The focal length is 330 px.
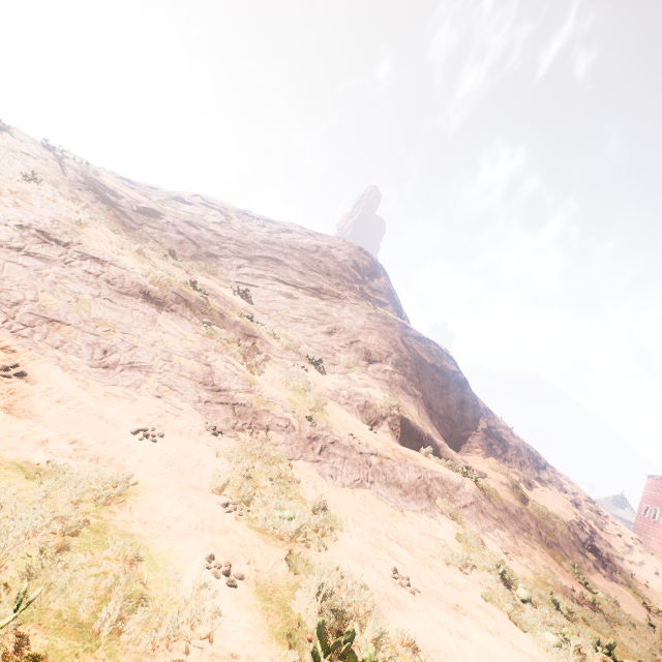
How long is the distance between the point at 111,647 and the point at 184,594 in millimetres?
945

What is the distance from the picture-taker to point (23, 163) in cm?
1511

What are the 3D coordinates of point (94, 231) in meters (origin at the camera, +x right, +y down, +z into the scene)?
(-8.78, -3.71, 12.29)

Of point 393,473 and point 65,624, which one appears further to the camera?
point 393,473

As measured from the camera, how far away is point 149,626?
3.00 metres

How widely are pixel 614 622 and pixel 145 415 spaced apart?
15271 mm

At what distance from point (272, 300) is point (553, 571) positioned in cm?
1794

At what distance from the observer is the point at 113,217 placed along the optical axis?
1880 centimetres

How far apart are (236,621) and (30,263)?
1013 centimetres

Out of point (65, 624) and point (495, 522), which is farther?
point (495, 522)

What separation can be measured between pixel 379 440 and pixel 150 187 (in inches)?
1315

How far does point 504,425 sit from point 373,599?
84.9ft

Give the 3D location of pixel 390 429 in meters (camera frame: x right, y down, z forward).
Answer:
(2.55, 4.24, 14.21)

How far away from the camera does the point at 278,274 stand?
25.3m

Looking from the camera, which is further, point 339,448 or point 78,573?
point 339,448

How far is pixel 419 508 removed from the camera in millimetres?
10523

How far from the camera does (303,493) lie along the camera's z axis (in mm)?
7746

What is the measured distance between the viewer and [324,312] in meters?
21.2

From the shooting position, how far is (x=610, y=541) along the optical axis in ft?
69.3

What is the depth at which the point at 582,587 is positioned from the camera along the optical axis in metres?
12.7

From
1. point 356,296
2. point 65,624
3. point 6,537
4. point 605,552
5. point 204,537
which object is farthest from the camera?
point 356,296

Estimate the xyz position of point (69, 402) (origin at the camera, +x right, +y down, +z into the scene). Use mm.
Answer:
(-4987, 1373, 6320)

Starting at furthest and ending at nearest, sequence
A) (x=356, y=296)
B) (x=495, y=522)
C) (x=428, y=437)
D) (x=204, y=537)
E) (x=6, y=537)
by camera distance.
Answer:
(x=356, y=296)
(x=428, y=437)
(x=495, y=522)
(x=204, y=537)
(x=6, y=537)
